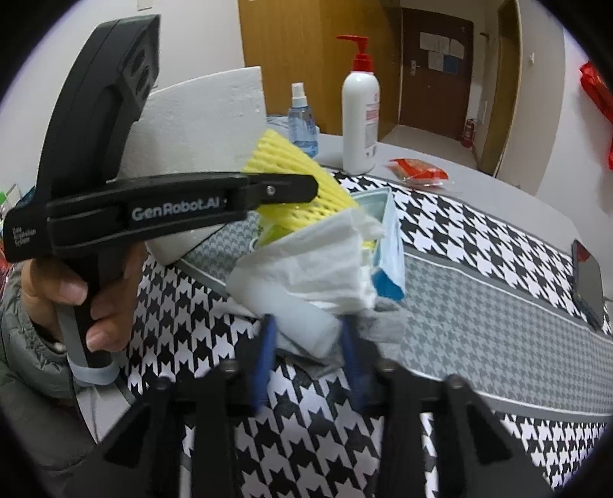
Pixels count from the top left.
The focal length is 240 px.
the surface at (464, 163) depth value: 209 centimetres
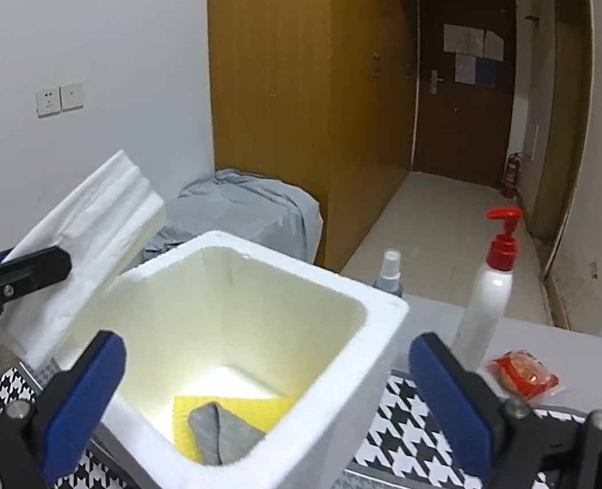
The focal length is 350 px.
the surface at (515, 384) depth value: 31 centimetres
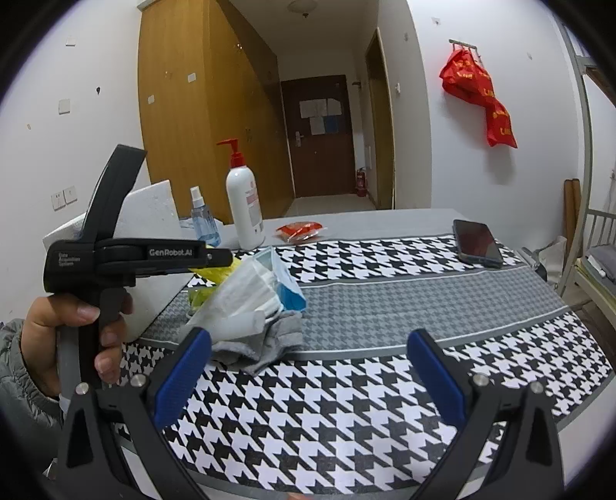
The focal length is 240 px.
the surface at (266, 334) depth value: 20 centimetres
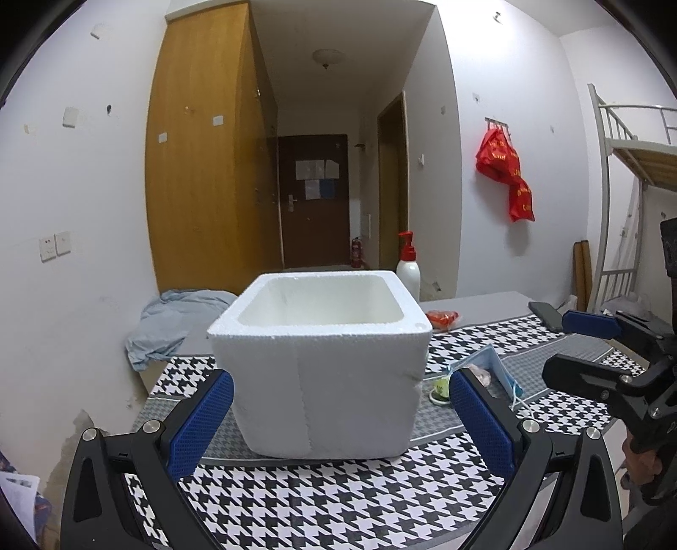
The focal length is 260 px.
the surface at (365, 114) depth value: 292 centimetres
